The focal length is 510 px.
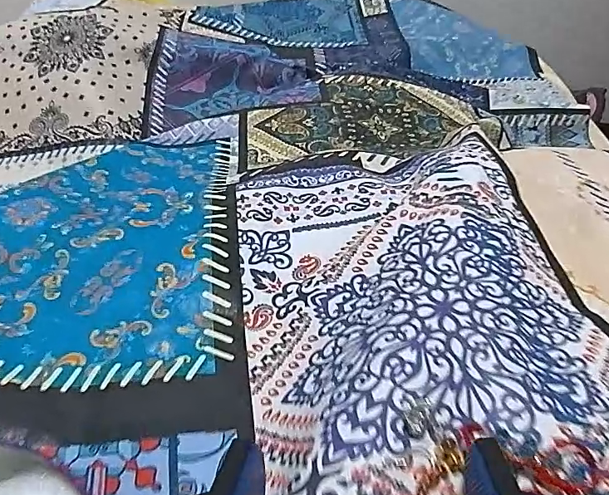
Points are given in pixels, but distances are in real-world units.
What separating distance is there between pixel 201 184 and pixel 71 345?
5.89 inches

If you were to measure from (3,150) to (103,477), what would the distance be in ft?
1.430

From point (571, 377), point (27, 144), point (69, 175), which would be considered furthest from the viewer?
point (27, 144)

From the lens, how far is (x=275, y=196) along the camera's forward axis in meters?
0.302

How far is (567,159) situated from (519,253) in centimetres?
19.4

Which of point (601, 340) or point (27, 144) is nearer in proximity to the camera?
point (601, 340)

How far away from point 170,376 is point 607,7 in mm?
1967

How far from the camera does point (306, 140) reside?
418 millimetres

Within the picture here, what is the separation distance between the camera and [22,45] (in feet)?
1.655

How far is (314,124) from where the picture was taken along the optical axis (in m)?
0.434

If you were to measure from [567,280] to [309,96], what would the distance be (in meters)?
0.315

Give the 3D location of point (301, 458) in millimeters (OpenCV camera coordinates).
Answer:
(-2, 69, 157)

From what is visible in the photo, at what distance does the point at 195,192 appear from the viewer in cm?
31.8

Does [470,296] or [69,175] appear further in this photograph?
[69,175]

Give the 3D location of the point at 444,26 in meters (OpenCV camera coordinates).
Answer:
(0.199, -0.339, 0.702)

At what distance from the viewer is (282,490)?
152mm

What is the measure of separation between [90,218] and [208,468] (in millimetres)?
181

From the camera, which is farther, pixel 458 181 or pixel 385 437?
pixel 458 181

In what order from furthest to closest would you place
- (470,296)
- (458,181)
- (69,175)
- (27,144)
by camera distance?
(27,144) → (69,175) → (458,181) → (470,296)

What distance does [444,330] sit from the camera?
0.596 feet

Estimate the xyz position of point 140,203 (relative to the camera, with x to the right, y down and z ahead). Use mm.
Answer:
(-102, -29, 309)

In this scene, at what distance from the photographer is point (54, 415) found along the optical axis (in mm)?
196

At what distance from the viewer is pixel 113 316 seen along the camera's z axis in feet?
0.785
